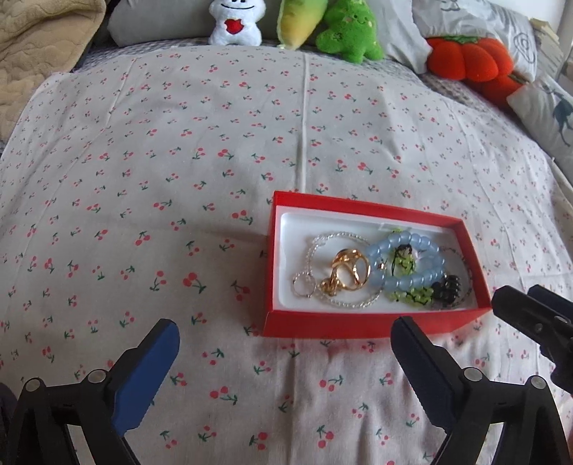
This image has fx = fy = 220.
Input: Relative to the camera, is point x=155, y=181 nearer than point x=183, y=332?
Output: No.
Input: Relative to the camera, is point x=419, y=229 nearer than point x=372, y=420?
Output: No.
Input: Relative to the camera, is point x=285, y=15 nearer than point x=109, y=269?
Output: No.
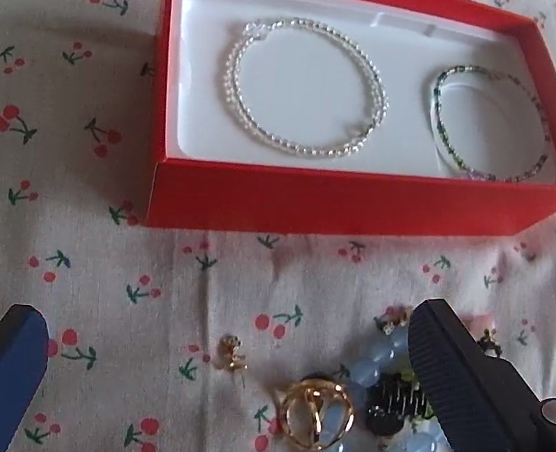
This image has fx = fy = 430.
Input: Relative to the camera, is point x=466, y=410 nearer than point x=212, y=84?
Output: Yes.
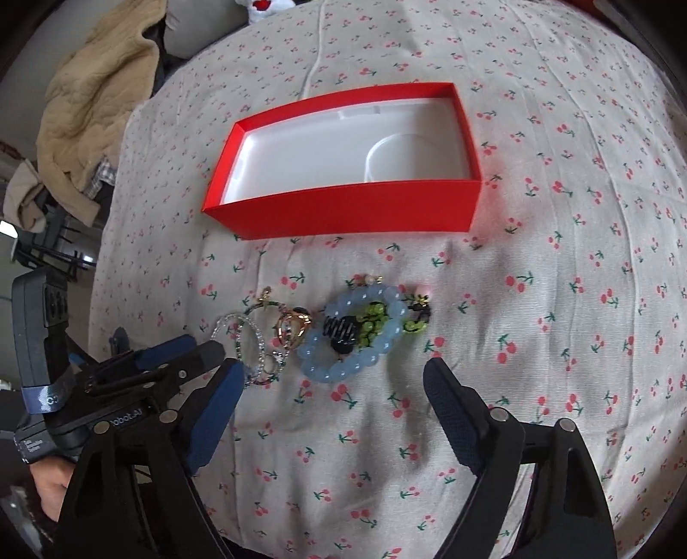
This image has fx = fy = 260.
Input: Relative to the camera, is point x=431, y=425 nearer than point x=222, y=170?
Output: Yes.
